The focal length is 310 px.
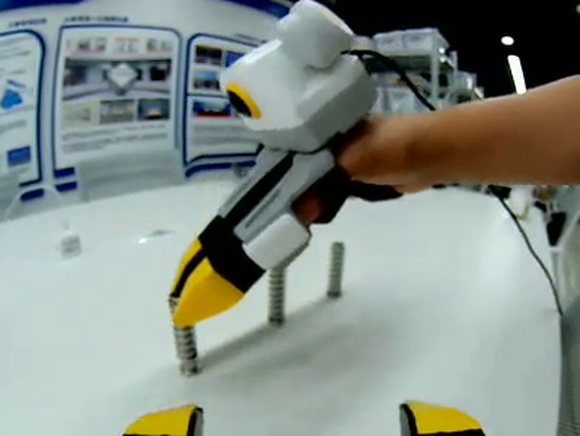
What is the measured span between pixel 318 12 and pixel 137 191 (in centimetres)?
108.1

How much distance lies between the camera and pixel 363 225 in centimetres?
61.6

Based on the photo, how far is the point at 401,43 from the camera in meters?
2.192

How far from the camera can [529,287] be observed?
1.115 ft

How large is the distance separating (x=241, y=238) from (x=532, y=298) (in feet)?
1.281

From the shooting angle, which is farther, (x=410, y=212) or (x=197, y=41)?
(x=197, y=41)

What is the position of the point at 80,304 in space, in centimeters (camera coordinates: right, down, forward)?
(-23.0, 8.5, 27.2)

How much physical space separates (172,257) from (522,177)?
419 mm

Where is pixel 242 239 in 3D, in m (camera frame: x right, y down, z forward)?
(-0.025, 0.011, 0.160)

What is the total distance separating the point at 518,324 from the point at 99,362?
1.332ft

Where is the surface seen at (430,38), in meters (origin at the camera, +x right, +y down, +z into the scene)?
(1.089, -1.479, 1.991)

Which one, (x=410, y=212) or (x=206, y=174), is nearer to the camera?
(x=410, y=212)

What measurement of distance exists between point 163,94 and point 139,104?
21.1cm

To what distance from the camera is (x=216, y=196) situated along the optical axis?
2.973 ft

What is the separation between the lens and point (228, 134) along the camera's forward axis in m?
2.577

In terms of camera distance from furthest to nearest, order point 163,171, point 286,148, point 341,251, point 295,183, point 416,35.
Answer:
point 416,35 > point 163,171 > point 341,251 > point 286,148 > point 295,183

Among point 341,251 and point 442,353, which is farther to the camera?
point 341,251

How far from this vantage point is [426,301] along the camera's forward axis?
30.9 centimetres

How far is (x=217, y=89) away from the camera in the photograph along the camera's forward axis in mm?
2396

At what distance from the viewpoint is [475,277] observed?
1.222 ft

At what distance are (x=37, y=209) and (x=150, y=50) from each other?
1.368 meters

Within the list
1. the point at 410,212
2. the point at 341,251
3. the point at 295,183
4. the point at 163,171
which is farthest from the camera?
the point at 163,171

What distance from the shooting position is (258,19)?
246.3 cm
